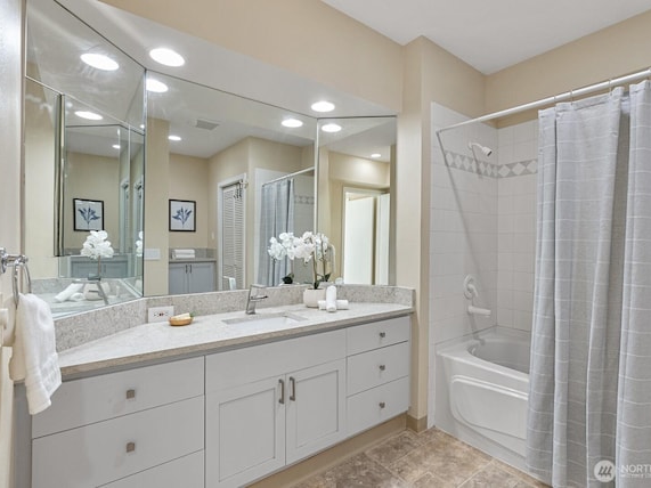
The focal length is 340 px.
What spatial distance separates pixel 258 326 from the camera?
79.9 inches

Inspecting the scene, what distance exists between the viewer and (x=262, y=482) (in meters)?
1.72

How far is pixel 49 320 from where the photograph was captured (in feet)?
3.62

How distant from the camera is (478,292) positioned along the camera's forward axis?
2.81 meters

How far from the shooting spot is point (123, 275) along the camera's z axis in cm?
181

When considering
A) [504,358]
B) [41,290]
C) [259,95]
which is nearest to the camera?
[41,290]

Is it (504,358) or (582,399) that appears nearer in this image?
(582,399)

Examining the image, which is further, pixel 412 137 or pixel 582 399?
pixel 412 137

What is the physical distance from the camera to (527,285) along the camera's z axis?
2.82 meters

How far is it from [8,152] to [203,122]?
1.21 metres

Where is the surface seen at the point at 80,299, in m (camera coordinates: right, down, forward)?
(-1.11, 0.25, 1.56)

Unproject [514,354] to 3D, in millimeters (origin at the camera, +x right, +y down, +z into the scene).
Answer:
(1561, 906, 2727)

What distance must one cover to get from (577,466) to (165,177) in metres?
2.73

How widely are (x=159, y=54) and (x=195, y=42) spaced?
0.25m

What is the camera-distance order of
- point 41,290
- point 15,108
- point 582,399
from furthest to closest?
point 582,399
point 41,290
point 15,108

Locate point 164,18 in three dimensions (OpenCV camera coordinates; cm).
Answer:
(-73, -103, 156)

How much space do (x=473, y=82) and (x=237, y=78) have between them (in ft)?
6.36

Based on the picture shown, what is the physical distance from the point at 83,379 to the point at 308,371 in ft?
3.26

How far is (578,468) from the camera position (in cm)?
168

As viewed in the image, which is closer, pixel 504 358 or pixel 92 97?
pixel 92 97

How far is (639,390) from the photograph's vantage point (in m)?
1.44

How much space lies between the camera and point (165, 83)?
2.01 meters

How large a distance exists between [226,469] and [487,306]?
2.37 m
